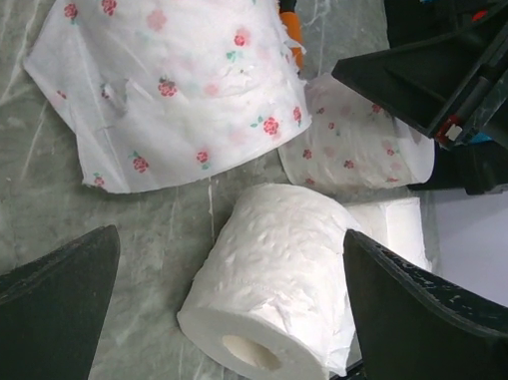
(1) To find the rose-dotted paper towel roll at <162, 69> in the image after spotting the plain roll at <264, 316>, should I look left or right?
Solution: left
(2) To carry something from the plain roll at <264, 316> over to the rose-dotted paper towel roll at <162, 69>, which direction in the camera image does the arm travel, right or left?
Solution: left
